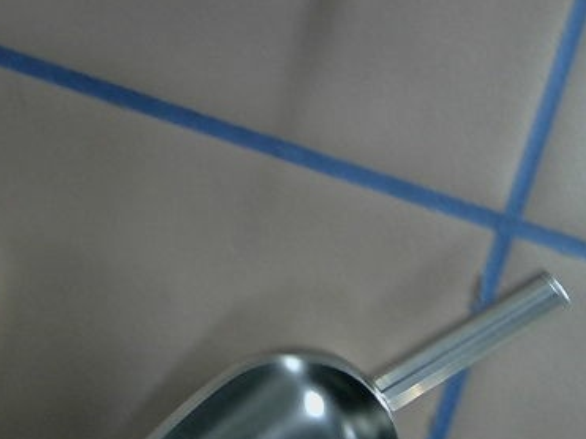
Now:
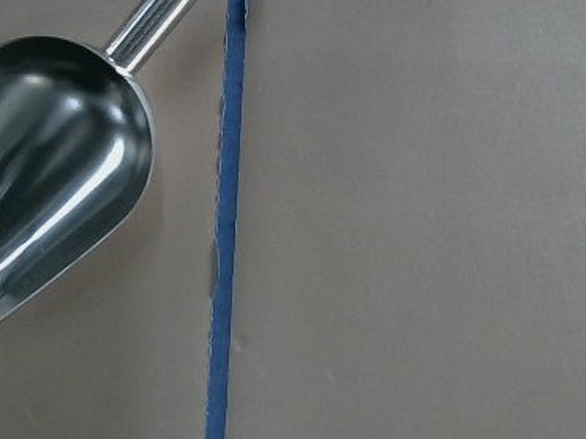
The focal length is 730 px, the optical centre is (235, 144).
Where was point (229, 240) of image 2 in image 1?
out of view
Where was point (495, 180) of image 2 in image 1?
out of view
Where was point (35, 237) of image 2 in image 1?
out of view
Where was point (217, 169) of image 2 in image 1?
out of view
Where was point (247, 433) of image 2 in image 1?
out of view
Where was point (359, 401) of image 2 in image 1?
out of view
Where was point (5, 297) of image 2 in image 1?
out of view
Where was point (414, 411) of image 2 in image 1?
out of view
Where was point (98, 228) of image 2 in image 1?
out of view
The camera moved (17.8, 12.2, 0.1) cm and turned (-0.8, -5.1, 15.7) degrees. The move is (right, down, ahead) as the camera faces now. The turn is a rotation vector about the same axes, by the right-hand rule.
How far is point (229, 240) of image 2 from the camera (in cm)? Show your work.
In image 1: out of view, so can't triangulate
Estimated depth ≈ 37.2 cm
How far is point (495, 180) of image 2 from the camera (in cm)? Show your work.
In image 1: out of view, so can't triangulate
Estimated depth ≈ 37.1 cm
